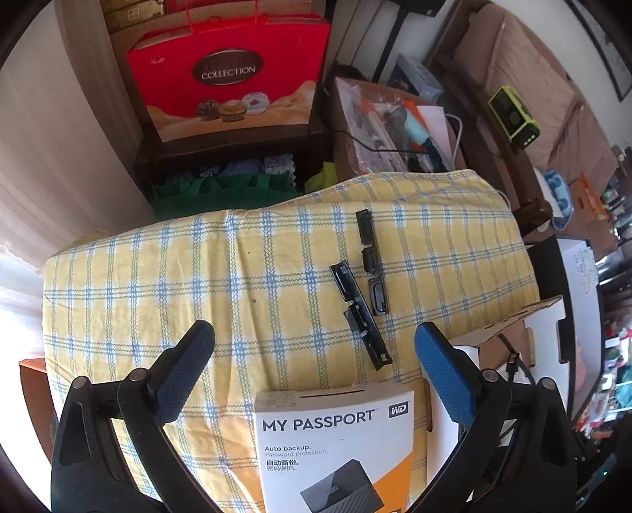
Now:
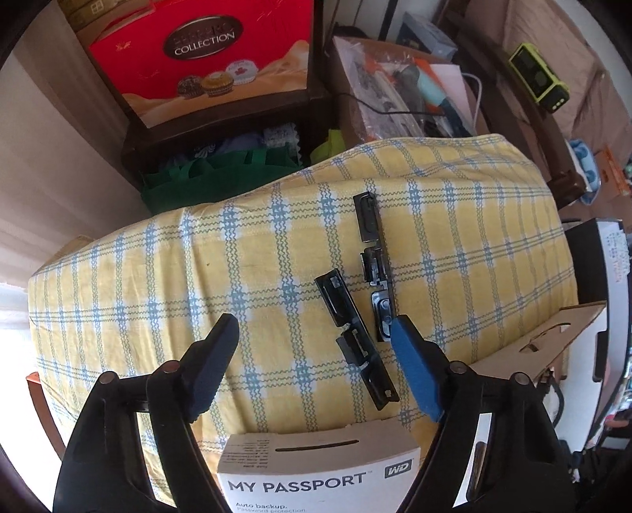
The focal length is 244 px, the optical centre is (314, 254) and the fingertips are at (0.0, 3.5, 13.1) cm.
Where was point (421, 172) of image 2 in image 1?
[403, 199]
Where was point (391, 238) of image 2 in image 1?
[382, 243]
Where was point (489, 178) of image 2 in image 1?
[456, 204]
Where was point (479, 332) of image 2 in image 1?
[450, 317]
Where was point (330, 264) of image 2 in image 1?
[339, 258]
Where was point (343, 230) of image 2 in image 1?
[348, 235]
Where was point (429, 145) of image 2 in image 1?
[410, 178]
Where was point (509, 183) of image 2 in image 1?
[473, 207]
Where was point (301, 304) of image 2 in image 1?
[319, 285]
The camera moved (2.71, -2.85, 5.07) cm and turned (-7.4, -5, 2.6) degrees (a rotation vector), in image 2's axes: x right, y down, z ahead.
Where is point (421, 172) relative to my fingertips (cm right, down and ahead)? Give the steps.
Same point in image 1: (403, 199)
Lens distortion: too large to triangulate
Depth by eye ≈ 18.3 cm
Right of the camera ≈ 9.0 cm
Down from the camera ≈ -6.9 cm
Offset = (right, down, depth) - fingertips = (9.0, -6.9, 18.3) - (0.0, 3.5, 13.1) = (9.0, -10.4, 5.2) cm
Between the fingers? no
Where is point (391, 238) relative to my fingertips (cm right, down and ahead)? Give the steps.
Same point in image 1: (382, 243)
Lens distortion: small
Without the rotation = (382, 243) rotated by (7.4, 5, -2.6) degrees = (406, 207)
Shift in y = 207 - 238 = -31 px
Pixels from centre = 207 - 254 = -47 px
Depth = (focal length · move down - pixels from centre · move ahead) / shift = (244 · (-2.85) - (-47) · 5.07) / (-31) = (-695.4 - (-238.29)) / (-31) = -457.11 / (-31) = 14.7 cm
Right of the camera ≈ 4.8 cm
Down from the camera ≈ -1.0 cm
Offset = (right, down, depth) - fingertips = (4.8, -1.0, 14.7) - (0.0, 3.5, 13.1) = (4.8, -4.5, 1.6) cm
Between the fingers? no
